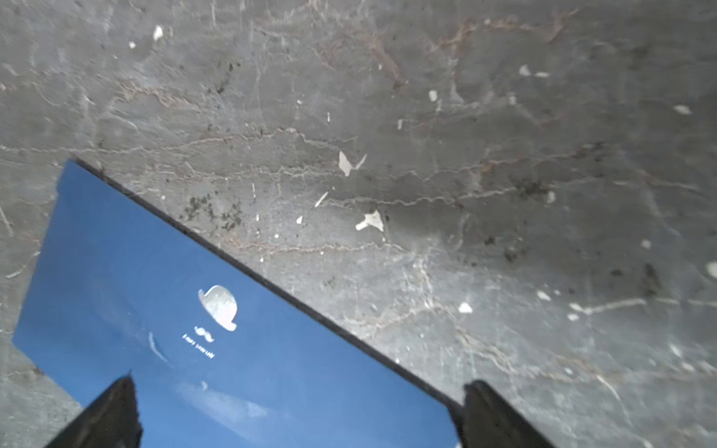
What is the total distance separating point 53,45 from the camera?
178 mm

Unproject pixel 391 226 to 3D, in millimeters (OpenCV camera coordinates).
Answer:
(12, 0, 158)

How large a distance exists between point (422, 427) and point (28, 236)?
225 mm

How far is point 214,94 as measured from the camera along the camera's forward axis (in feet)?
0.54

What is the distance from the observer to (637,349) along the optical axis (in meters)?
0.15

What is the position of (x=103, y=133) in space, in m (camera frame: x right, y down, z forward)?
(-0.133, -0.044, 0.178)

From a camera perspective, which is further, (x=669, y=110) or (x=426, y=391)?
(x=426, y=391)

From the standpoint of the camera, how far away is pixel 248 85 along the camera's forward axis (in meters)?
0.16

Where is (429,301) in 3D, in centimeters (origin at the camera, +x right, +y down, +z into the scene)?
(2.6, 2.7, 15.9)

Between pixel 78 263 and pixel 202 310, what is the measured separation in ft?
0.26

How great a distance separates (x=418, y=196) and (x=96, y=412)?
0.393 ft

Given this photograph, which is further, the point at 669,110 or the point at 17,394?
the point at 17,394

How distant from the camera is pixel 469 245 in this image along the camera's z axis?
154mm

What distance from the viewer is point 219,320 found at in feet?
0.57

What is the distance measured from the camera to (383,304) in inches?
6.42

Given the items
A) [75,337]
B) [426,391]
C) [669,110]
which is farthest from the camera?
[75,337]

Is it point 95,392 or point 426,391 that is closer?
point 426,391

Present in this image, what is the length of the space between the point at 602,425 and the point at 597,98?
0.347 feet

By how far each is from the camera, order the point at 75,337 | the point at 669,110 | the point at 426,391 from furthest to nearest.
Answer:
the point at 75,337
the point at 426,391
the point at 669,110

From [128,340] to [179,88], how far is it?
122 mm

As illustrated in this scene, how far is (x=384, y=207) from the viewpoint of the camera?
158mm

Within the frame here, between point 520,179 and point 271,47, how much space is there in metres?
0.11

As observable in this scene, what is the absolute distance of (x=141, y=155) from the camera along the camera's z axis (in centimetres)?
17.6
